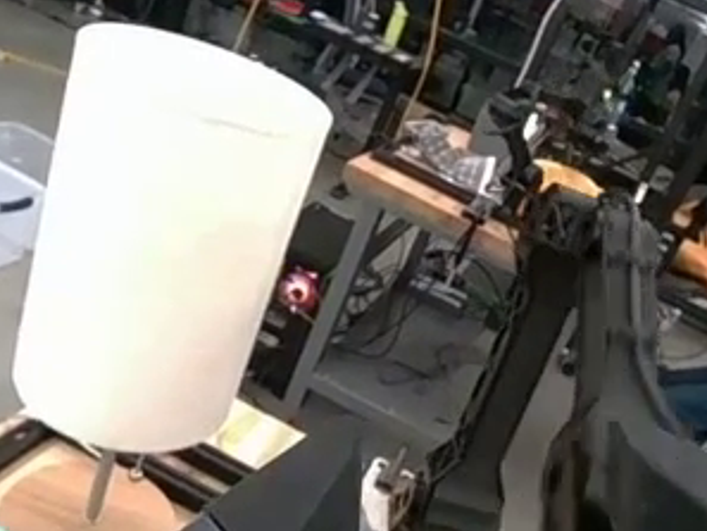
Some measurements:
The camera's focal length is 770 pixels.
Q: Looking at the gripper camera image, is the lamp shade narrower than 3 inches?
[A] No
[B] Yes
A: [A] No
Q: Is it left or right that the lamp shade needs to move in order to be horizontally centred in the image?
[A] right
[B] left
A: [A] right
